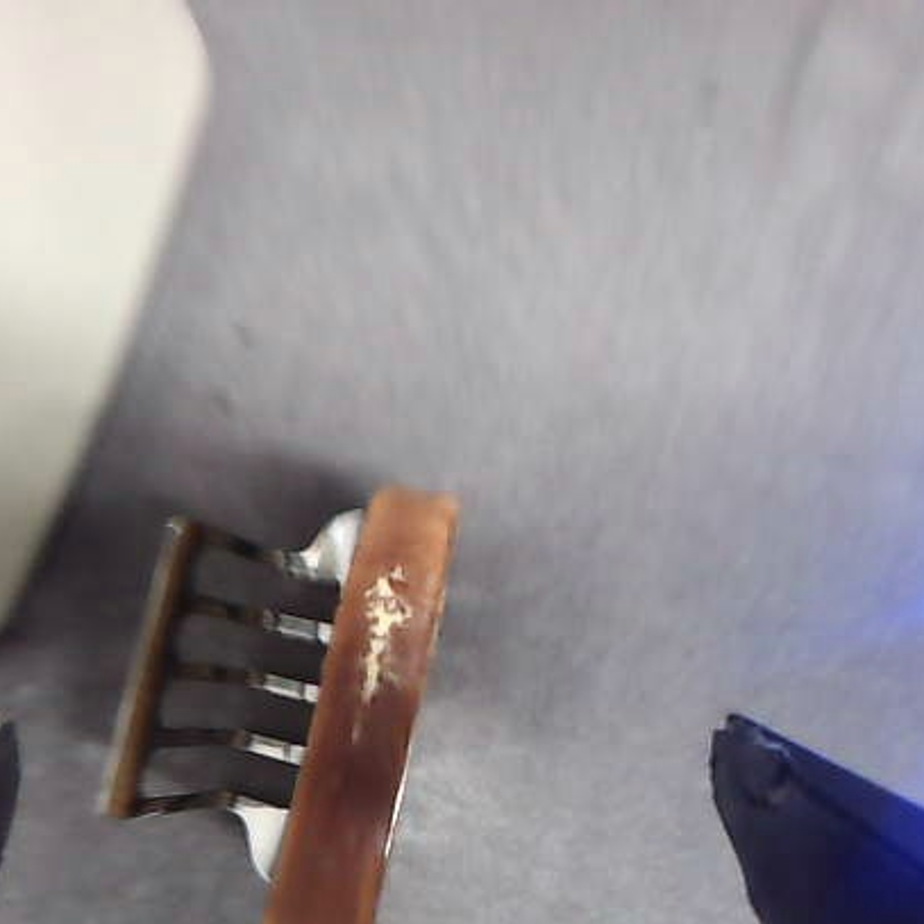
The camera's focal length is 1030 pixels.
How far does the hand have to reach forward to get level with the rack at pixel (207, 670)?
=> The rack at pixel (207, 670) is 15.7 centimeters ahead.
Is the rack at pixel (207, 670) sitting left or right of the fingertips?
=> Left for the rack at pixel (207, 670).
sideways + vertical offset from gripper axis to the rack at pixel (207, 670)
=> Move the gripper 4.8 centimeters to the left and 6.9 centimeters down.
